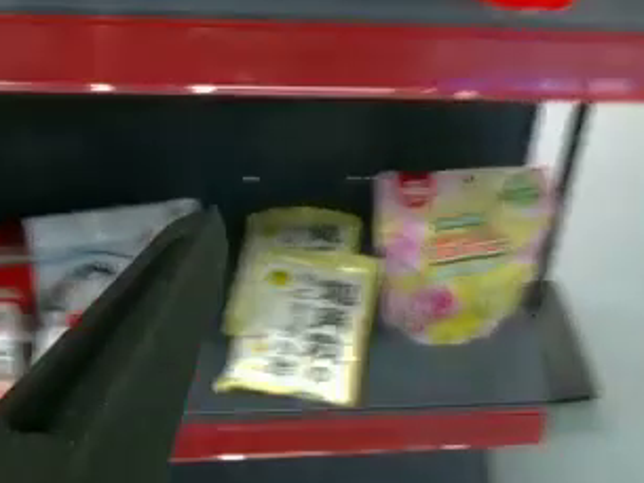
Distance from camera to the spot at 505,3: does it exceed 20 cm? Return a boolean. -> true
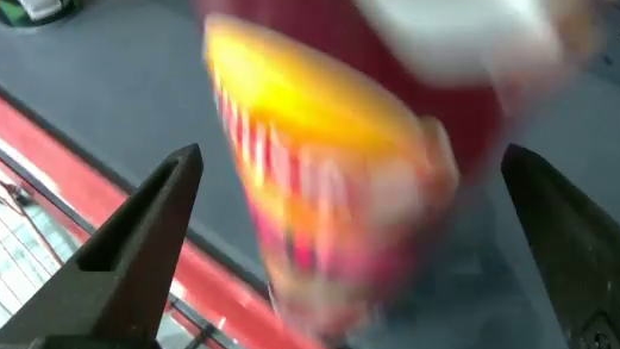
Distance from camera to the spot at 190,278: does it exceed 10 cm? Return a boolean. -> true
